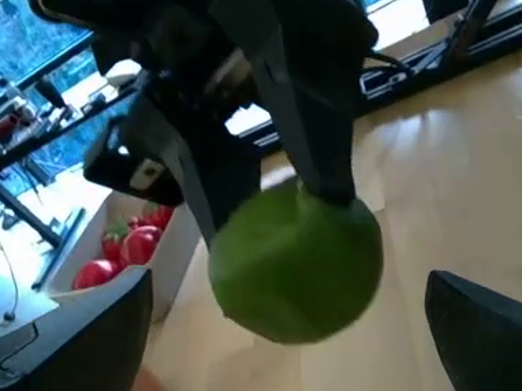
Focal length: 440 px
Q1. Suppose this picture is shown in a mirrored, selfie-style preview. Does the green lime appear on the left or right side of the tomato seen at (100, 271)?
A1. left

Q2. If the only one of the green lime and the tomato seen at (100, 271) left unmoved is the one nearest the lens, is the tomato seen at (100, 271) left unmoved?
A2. no

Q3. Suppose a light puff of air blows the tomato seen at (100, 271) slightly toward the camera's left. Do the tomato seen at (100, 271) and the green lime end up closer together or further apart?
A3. further apart

